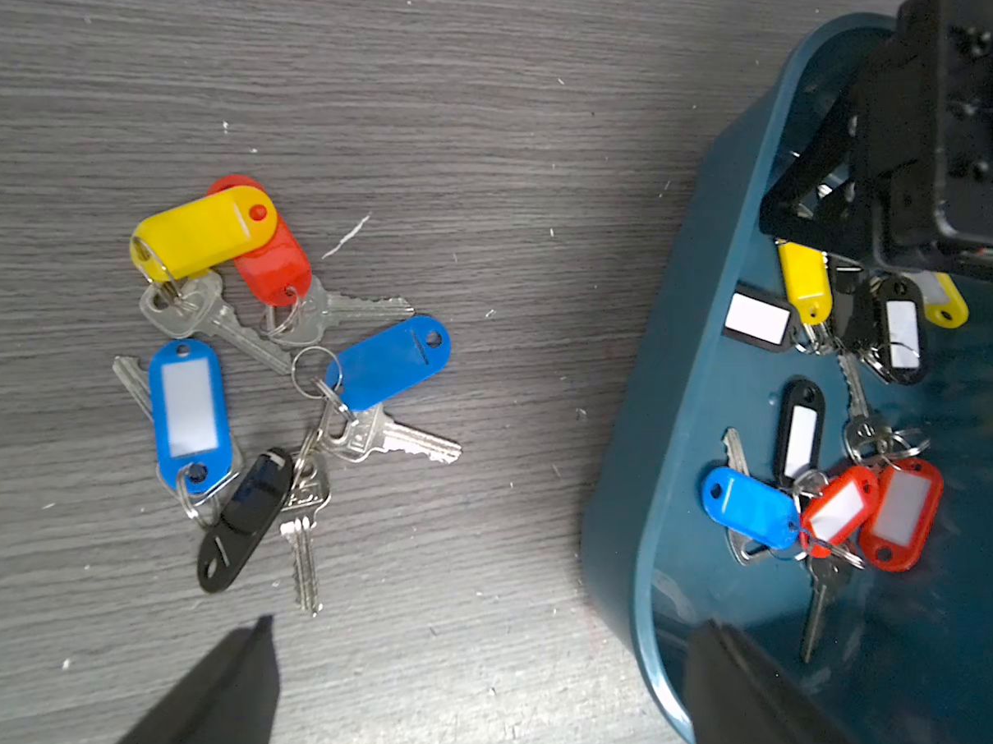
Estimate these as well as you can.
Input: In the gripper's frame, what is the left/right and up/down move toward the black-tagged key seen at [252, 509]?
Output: The alignment correction needed for the black-tagged key seen at [252, 509] in the gripper's own frame is 7.0 cm to the left and 3.6 cm down.
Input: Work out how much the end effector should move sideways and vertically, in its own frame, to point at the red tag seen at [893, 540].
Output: The alignment correction needed for the red tag seen at [893, 540] in the end effector's frame is 18.4 cm to the right and 8.8 cm down.
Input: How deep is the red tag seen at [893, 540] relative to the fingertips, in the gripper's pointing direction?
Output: The red tag seen at [893, 540] is 11.6 cm ahead.
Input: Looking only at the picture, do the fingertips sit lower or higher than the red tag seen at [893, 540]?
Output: The fingertips are lower in the picture.
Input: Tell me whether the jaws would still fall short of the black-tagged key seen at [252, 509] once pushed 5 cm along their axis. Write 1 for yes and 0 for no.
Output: 1
